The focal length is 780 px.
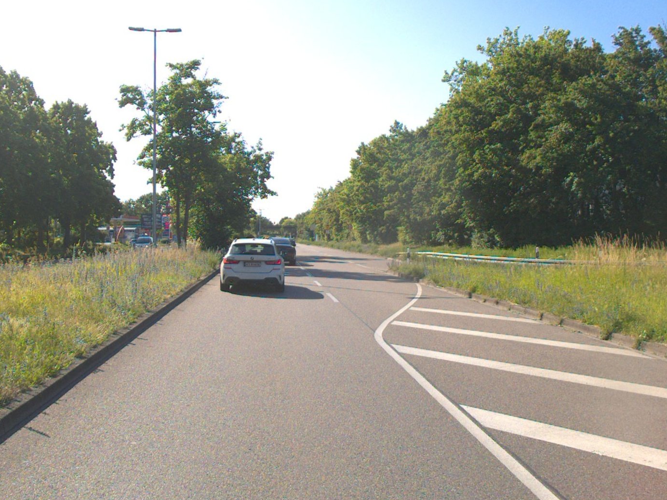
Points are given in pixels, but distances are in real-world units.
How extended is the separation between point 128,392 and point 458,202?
46784 millimetres

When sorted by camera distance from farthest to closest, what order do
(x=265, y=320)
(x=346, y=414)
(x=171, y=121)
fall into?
(x=171, y=121), (x=265, y=320), (x=346, y=414)

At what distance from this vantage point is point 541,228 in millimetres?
50059

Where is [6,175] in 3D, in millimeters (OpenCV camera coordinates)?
(-24320, -5257, 56614)

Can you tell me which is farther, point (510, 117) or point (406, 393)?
point (510, 117)

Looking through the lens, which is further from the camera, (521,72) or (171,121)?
(521,72)

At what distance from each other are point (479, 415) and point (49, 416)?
3666 millimetres

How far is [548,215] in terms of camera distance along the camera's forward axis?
49308mm

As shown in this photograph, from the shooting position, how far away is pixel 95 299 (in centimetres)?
1319

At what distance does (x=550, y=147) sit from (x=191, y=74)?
2010 cm

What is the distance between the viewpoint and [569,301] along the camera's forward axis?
15.8m

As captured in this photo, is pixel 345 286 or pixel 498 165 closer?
pixel 345 286

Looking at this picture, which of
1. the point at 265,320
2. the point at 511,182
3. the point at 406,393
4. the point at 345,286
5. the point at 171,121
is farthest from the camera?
the point at 511,182

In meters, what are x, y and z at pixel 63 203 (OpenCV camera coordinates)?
(-27.10, -4.43, 76.83)

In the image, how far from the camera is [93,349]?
31.4ft

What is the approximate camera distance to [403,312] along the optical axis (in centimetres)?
1625

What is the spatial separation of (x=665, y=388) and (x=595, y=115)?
3619cm

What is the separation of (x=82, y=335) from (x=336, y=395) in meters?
3.54

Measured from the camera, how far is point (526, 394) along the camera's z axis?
792 cm

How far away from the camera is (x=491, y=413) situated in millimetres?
7002

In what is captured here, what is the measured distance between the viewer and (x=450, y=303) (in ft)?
61.3

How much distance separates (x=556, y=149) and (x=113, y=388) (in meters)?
39.1

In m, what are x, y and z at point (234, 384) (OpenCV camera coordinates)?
(-1.02, 1.33, 8.08)
